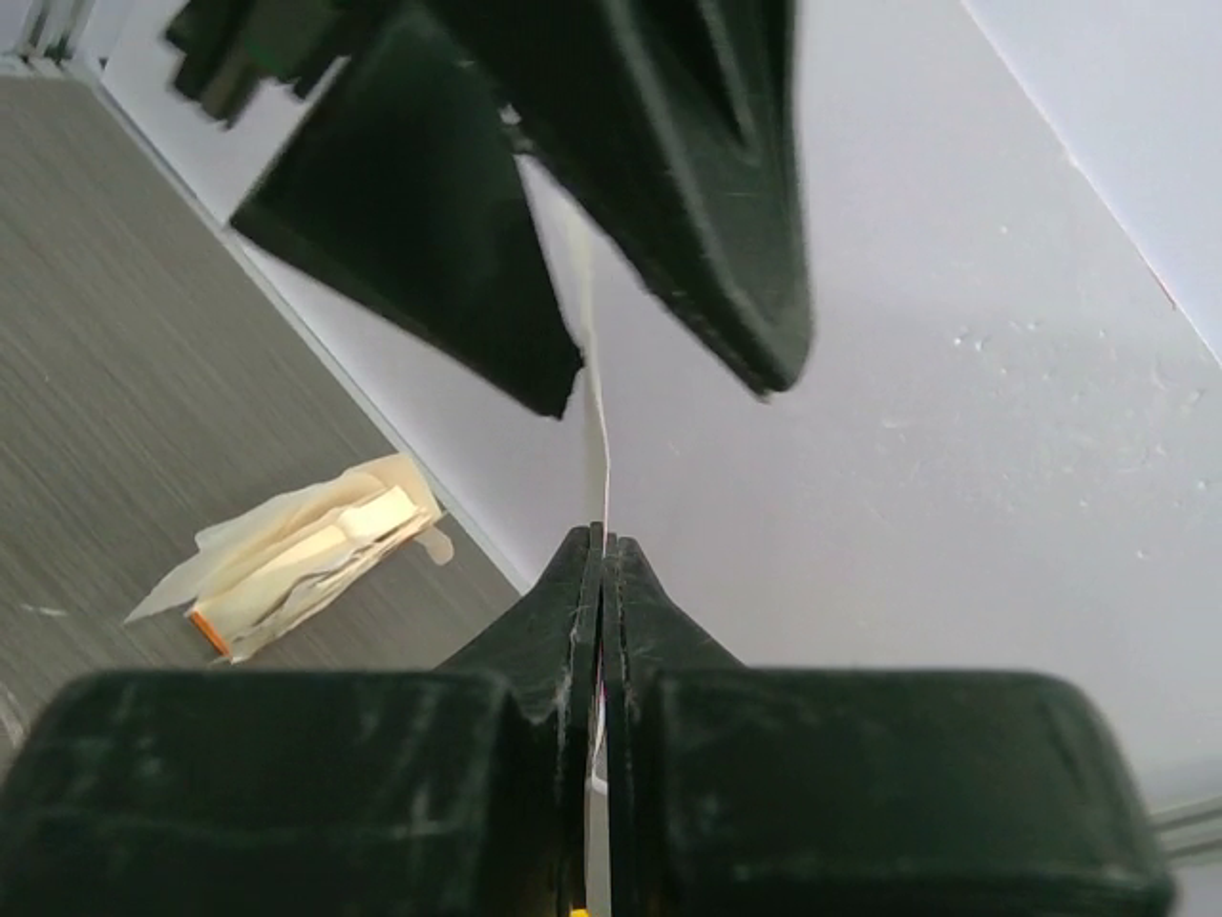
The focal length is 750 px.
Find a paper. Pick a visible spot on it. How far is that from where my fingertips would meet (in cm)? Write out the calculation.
Where the fingertips would meet: at (599, 548), depth: about 14.9 cm
Paper: at (264, 568), depth: about 49.1 cm
Ahead = object depth - fingertip depth = 49.1 - 14.9 = 34.2 cm
Right of the fingertips: about -22.8 cm
Down from the fingertips: about 5.5 cm
Distance = sqrt(ahead^2 + right^2 + down^2) = sqrt(34.2^2 + (-22.8)^2 + 5.5^2) = 41.5 cm
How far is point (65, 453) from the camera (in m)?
0.51
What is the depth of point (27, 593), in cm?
44.6
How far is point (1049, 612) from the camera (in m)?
0.61
